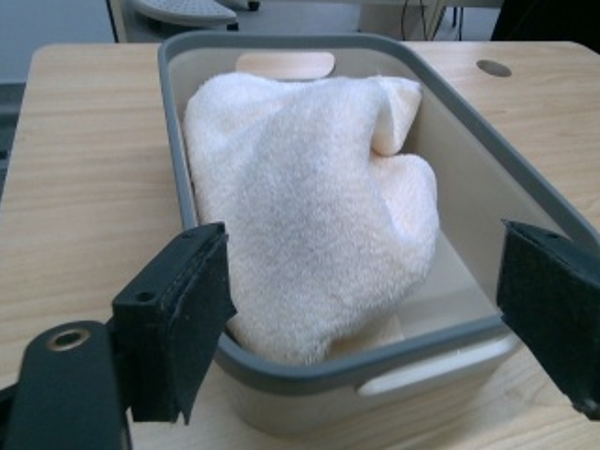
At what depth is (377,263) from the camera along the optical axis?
0.487 feet

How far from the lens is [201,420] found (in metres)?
0.20

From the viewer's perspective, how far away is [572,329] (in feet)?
0.24

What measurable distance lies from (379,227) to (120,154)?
25.6 centimetres

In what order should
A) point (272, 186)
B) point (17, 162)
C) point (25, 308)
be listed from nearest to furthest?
1. point (272, 186)
2. point (25, 308)
3. point (17, 162)

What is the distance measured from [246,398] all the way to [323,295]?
2.41 inches

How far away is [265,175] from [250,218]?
2.1 cm

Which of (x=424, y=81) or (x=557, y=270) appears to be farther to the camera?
(x=424, y=81)

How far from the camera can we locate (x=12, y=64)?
4.161ft

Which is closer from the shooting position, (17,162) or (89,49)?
(17,162)

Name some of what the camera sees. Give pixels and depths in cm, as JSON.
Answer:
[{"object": "towel", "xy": [319, 205], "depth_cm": 16.0}]

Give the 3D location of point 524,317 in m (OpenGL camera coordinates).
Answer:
(0.051, -0.021, -0.088)

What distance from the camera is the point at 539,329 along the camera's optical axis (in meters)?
0.08

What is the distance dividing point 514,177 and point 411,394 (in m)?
0.14

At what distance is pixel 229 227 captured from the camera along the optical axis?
0.19 m

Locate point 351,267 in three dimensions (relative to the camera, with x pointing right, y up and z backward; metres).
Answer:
(0.019, -0.015, -0.149)

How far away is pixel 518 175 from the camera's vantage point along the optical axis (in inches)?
9.19

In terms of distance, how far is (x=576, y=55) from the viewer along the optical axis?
24.38 inches
